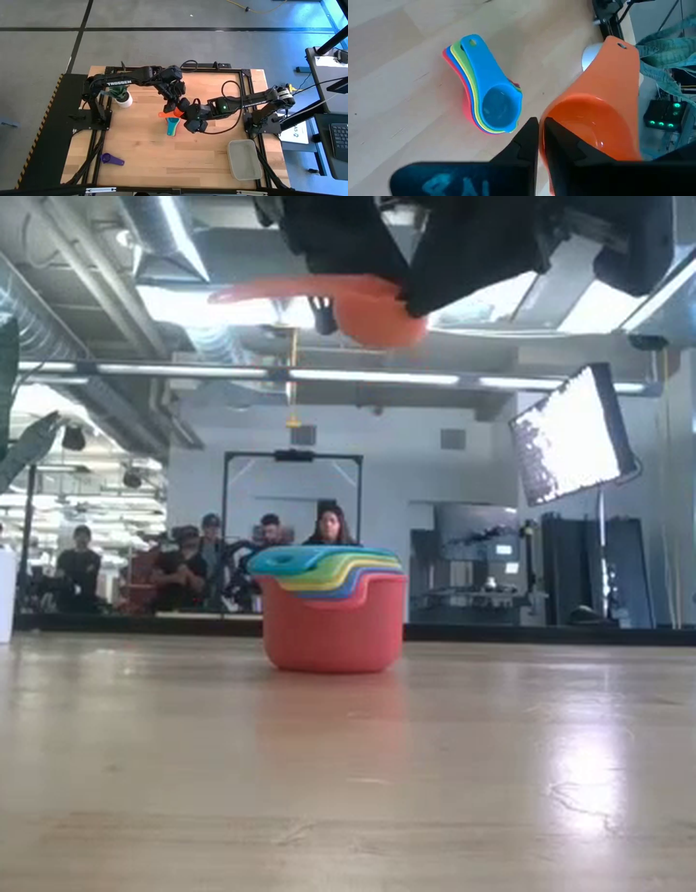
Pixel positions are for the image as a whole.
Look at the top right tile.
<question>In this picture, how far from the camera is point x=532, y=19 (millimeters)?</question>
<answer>350 mm.</answer>
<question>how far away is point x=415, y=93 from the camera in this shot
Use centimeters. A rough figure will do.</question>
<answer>23 cm.</answer>
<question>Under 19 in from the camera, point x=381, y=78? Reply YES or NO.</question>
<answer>YES.</answer>
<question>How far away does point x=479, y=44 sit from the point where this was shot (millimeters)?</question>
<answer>221 mm.</answer>
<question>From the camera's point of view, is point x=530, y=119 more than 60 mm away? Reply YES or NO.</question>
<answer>YES.</answer>
